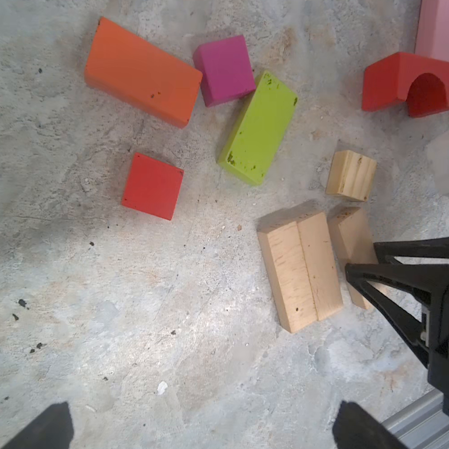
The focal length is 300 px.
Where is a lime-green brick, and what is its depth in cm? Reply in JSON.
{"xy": [247, 155], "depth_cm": 19.3}
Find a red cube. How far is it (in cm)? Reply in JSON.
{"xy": [154, 181], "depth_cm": 17.6}
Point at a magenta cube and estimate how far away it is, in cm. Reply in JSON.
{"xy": [220, 57], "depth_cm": 17.9}
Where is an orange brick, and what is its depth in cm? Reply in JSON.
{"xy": [130, 69], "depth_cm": 16.3}
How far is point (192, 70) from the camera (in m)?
0.174
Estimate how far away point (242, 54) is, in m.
0.183
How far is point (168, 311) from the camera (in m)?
0.205
